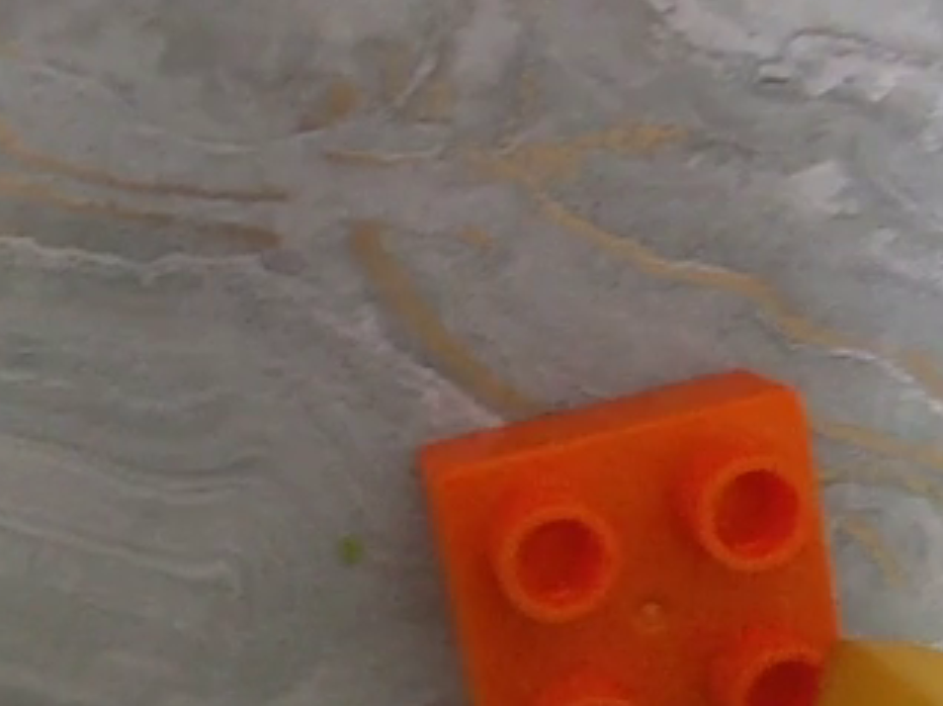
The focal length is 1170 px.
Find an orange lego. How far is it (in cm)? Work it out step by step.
Pixel: (636, 556)
Edge pixels: (458, 634), (826, 554)
Size in pixels = √((826 − 458)² + (634 − 554)²) = 377 px
True size ≈ 3.1 cm
Distance from the camera = focal length × true size / size in pixels = 1170 × 3.1 / 377 = 9.6 cm
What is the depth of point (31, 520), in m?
0.100
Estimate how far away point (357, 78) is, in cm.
9.9
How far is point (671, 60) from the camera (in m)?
0.101
